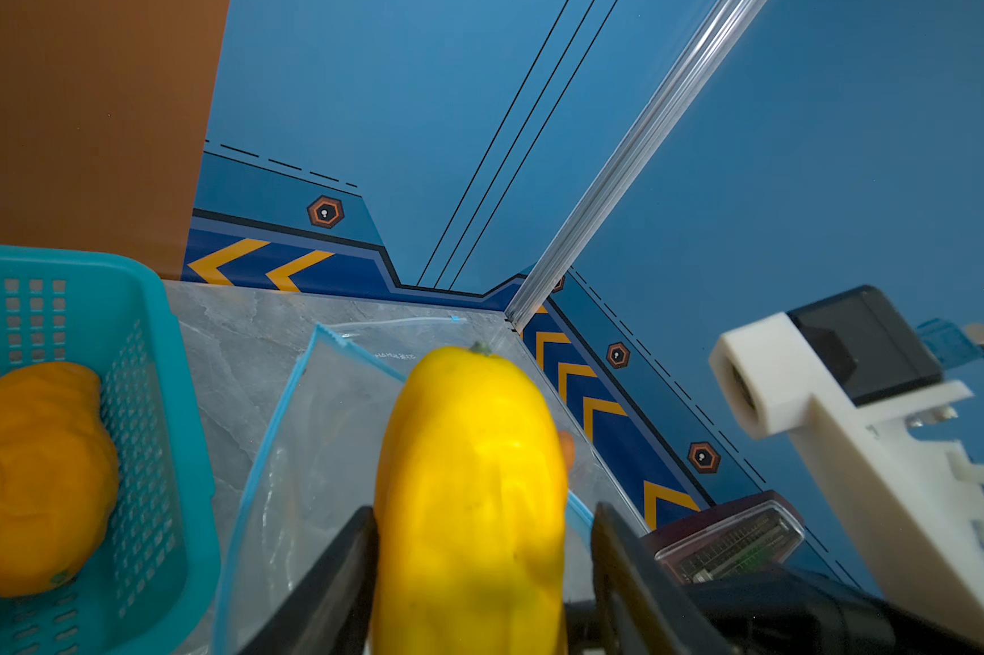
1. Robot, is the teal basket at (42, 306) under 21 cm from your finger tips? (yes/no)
no
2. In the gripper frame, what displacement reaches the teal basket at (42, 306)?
left 31.6 cm, down 3.3 cm, forward 18.0 cm
